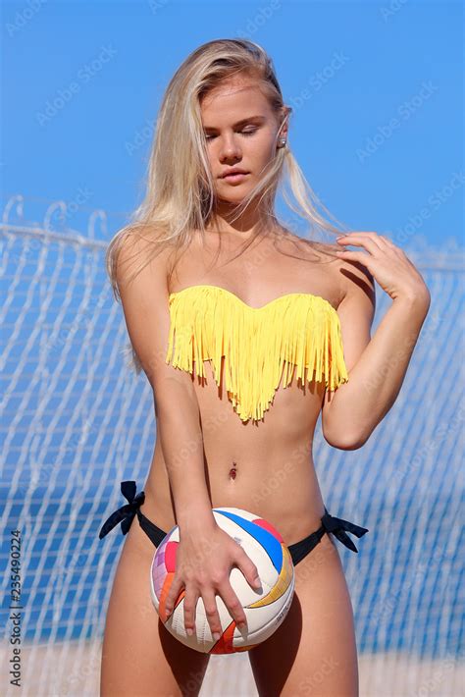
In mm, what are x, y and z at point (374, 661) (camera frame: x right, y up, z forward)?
(1014, -2235, 14500)

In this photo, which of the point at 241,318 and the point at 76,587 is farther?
the point at 76,587

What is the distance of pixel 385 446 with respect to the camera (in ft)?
45.5

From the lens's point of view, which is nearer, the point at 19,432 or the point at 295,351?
the point at 295,351

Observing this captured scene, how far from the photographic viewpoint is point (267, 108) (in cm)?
587

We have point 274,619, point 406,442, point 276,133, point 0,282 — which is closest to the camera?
point 274,619

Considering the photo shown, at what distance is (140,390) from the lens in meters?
12.5

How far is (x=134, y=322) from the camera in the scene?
561 centimetres

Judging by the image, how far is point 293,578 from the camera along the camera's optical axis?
5086 millimetres

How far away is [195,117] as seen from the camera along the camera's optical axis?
5637mm

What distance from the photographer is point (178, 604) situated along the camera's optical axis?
4926 mm

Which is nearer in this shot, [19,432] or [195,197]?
[195,197]

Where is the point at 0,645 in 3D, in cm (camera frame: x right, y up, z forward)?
(-143, -183, 1247)

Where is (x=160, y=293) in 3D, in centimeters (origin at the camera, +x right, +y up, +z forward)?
(-20, 15, 555)

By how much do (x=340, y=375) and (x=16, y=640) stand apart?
110 inches

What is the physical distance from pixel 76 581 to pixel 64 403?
362 inches

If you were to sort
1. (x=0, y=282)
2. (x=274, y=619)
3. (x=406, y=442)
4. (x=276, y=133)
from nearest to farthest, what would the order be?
1. (x=274, y=619)
2. (x=276, y=133)
3. (x=0, y=282)
4. (x=406, y=442)

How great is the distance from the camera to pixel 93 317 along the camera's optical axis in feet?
38.7

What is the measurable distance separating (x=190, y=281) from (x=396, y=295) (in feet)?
1.89

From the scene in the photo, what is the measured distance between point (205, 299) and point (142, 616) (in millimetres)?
874

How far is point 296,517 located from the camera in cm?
554

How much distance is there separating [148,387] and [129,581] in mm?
7276

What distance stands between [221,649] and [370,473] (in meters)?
8.74
